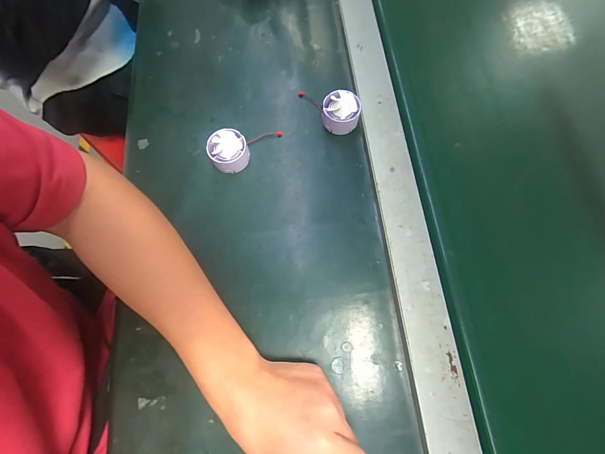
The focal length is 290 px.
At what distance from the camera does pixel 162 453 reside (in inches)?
10.73

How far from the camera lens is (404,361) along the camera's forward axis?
296mm

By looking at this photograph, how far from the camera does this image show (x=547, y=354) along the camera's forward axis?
763 millimetres

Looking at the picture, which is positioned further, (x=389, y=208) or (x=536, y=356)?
(x=536, y=356)

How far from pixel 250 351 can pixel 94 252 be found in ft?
0.550

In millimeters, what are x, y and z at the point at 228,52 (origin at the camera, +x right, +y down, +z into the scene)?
(-106, -248, 410)

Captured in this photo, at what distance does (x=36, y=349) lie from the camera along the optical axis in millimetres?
254

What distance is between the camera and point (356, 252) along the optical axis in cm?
32.3

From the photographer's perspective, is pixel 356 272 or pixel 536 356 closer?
pixel 356 272

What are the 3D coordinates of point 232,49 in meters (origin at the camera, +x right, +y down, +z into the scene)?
(-0.099, -0.251, 0.408)

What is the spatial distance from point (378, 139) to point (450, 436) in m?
0.325

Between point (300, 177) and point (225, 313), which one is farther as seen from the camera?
point (300, 177)

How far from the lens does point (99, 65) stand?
19.78 inches

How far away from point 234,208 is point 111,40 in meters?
0.456

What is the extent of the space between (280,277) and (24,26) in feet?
1.489

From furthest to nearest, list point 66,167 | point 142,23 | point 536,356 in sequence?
point 536,356
point 142,23
point 66,167

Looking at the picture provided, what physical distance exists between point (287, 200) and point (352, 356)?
0.186 m

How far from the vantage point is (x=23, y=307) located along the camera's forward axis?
24.2 cm

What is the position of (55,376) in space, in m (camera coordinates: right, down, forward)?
(-0.229, 0.139, 0.267)

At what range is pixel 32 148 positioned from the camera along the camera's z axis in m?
0.231

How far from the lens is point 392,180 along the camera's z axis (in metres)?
0.348

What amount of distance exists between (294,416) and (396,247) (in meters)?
0.195

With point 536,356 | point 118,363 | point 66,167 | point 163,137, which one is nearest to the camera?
point 66,167
